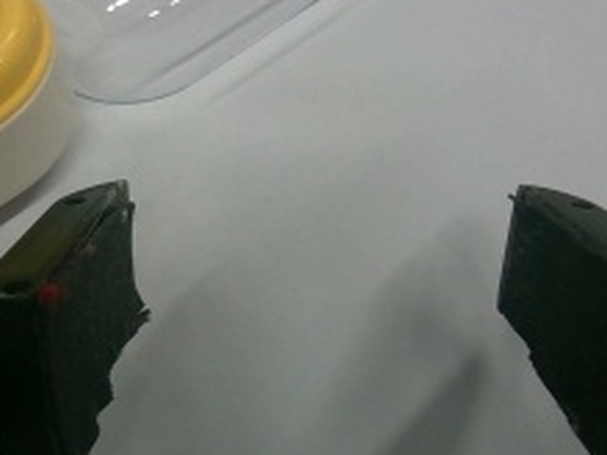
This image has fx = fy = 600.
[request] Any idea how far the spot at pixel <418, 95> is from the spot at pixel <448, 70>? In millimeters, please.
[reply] As the crow flies, the spot at pixel <418, 95> to the spot at pixel <448, 70> is 12mm.
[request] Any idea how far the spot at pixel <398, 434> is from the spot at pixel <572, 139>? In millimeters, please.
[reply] As the crow flies, the spot at pixel <398, 434> to the spot at pixel <572, 139> is 80mm.
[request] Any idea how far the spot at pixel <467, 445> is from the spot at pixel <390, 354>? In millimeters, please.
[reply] As the crow flies, the spot at pixel <467, 445> to the spot at pixel <390, 354> is 21mm.
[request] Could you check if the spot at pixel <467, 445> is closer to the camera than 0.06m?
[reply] no
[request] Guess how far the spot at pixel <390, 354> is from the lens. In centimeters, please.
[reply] The range from the camera to the spot at pixel <390, 354> is 12.0cm.
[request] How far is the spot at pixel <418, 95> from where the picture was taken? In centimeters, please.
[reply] From the lens, the spot at pixel <418, 95> is about 14.7cm away.
